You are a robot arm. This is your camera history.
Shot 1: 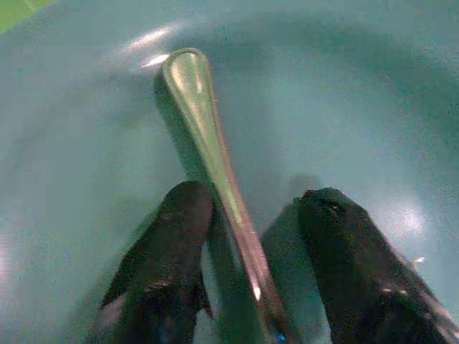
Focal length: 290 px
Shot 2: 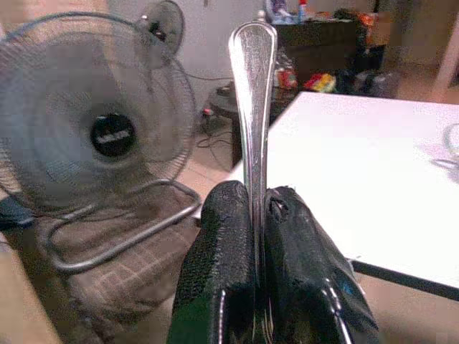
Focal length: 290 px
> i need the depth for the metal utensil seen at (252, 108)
about 0.098 m
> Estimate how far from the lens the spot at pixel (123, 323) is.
about 0.606 m
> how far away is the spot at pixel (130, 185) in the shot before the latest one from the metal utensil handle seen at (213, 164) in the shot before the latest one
about 0.033 m
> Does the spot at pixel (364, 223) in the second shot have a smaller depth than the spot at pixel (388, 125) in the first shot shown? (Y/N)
N
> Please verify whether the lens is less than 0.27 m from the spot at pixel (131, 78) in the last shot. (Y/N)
N
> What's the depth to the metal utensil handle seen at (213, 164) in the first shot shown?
about 0.099 m
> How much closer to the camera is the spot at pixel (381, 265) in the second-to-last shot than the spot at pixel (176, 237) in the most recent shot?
0.640 m
